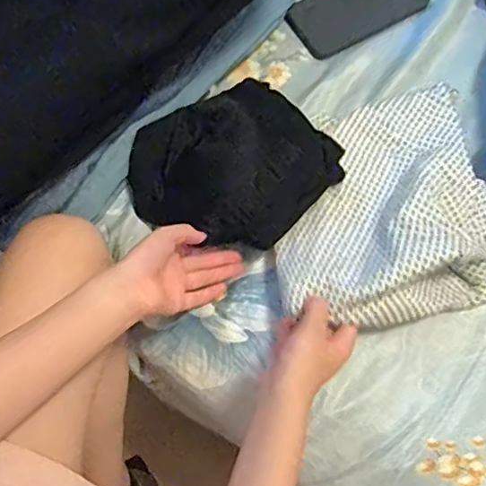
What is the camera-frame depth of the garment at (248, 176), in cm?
55.2
